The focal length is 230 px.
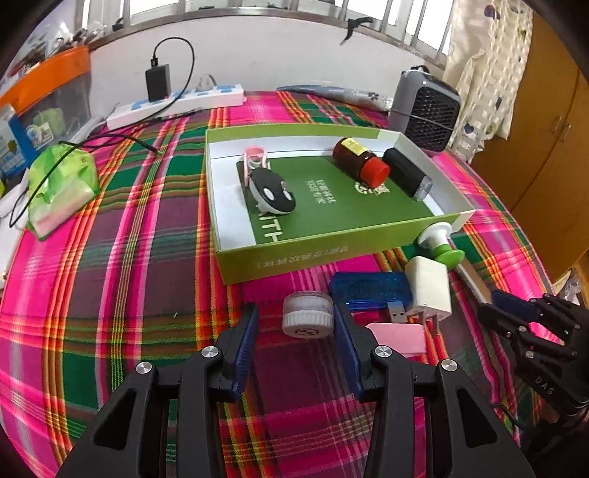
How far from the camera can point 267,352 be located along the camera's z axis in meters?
0.115

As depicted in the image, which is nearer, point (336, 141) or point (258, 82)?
point (336, 141)

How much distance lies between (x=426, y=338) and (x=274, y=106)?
0.397 m

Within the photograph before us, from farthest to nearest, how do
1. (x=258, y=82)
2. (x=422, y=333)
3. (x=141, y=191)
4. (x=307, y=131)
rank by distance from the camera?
1. (x=258, y=82)
2. (x=307, y=131)
3. (x=141, y=191)
4. (x=422, y=333)

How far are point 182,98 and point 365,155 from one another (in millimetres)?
316

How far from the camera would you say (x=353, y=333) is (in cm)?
8.9

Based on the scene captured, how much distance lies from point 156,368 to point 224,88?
17.02 inches

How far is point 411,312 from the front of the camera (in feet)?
0.428

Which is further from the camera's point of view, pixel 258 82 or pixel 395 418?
pixel 258 82

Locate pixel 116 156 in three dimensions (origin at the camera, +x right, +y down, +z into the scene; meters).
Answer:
(-0.230, -0.122, 0.209)

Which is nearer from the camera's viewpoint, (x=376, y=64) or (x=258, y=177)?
(x=258, y=177)

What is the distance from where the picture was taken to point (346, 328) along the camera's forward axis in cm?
9.4

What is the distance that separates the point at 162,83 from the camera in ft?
0.843

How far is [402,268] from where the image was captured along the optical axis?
0.161 meters

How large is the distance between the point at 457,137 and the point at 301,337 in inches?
41.01

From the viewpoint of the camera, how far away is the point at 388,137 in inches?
9.79

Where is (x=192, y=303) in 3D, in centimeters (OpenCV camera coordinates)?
(-6.1, 3.2, 12.4)

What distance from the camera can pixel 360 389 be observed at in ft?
0.212

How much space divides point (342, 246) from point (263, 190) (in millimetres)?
64

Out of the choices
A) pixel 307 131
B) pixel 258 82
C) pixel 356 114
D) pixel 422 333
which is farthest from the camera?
pixel 258 82

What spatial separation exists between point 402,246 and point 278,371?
0.446ft

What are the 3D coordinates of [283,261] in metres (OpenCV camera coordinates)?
(-0.006, 0.007, 0.131)

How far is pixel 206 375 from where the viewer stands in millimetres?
65
